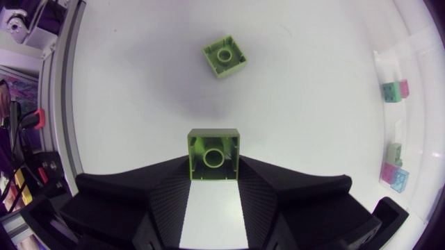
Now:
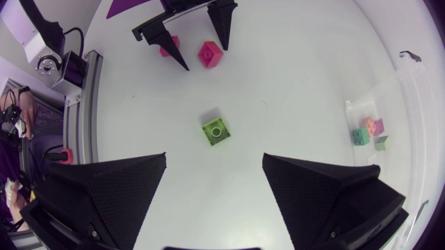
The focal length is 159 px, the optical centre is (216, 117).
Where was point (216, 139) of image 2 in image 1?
[224, 66]
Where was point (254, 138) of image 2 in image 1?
[277, 70]
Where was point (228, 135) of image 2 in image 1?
[242, 59]
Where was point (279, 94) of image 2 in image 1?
[303, 22]
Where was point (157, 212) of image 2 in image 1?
hidden
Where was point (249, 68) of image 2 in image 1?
out of view
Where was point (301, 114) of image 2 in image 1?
[331, 50]
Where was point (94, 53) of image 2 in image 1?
[75, 0]
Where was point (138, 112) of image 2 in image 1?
[119, 47]
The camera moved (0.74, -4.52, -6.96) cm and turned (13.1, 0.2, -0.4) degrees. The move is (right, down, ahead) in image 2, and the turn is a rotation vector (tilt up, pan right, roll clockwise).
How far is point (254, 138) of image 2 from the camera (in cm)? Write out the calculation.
Same point in image 1: (277, 70)
Lens distortion: too large to triangulate
Estimated depth ≈ 23.2 cm
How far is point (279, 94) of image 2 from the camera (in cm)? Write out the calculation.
Same point in image 1: (303, 22)
Lens distortion: too large to triangulate
Estimated depth ≈ 24.4 cm
